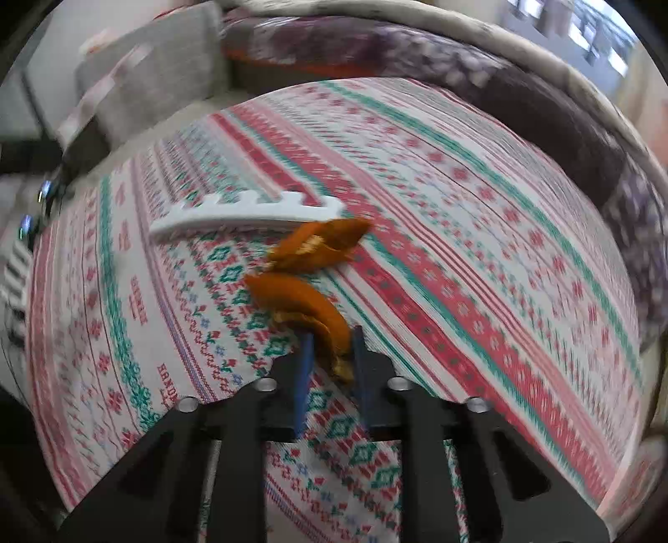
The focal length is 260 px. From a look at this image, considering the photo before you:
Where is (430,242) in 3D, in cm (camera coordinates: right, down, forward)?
(6.4, -2.1, 16.2)

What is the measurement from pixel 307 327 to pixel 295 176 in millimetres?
124

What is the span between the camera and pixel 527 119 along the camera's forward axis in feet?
0.81

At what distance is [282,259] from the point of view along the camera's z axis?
134mm

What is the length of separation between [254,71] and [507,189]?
0.99 metres

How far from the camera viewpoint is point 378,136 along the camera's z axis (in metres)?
0.22

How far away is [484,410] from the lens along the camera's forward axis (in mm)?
61

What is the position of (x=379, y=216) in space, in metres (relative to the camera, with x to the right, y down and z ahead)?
(0.031, -0.038, 0.172)

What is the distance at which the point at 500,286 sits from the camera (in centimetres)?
14.6

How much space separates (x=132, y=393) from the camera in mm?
107

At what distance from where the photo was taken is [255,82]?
772 mm

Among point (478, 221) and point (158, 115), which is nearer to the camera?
point (478, 221)

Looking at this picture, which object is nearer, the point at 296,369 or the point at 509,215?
the point at 296,369

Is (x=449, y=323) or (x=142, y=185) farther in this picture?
(x=142, y=185)

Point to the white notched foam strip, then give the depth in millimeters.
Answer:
(246,217), 151 millimeters

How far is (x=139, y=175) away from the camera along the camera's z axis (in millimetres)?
201

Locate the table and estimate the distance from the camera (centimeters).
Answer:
(480, 259), 15.5 centimeters

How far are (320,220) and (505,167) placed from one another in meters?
0.20

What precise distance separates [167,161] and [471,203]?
0.29 metres
